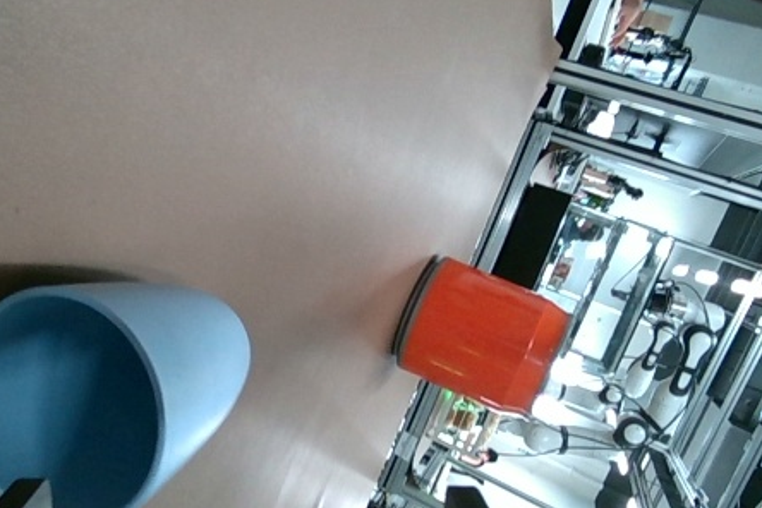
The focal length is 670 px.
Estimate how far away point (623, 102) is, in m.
1.29
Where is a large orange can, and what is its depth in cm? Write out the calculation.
Position in the image: (477, 335)
Edge pixels: (456, 391), (502, 280)
Size in the image = √((502 − 456)² + (391 − 280)²) = 120 px
Physical size ≈ 16.6 cm
Depth = focal length × physical size ÷ size in the image = 670 × 16.6 ÷ 120 = 92.7 cm
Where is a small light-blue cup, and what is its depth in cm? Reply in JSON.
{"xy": [91, 387], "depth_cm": 26.7}
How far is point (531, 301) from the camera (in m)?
0.90
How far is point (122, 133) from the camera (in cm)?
24.8
